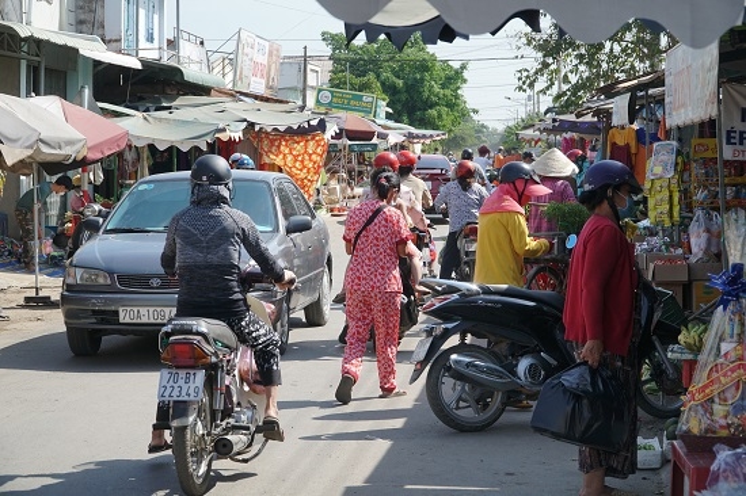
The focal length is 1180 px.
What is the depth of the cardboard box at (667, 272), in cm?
1020.3
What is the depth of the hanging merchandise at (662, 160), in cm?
1169.5
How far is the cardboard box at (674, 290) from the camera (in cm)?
1032.0
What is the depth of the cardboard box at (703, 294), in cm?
1028.1
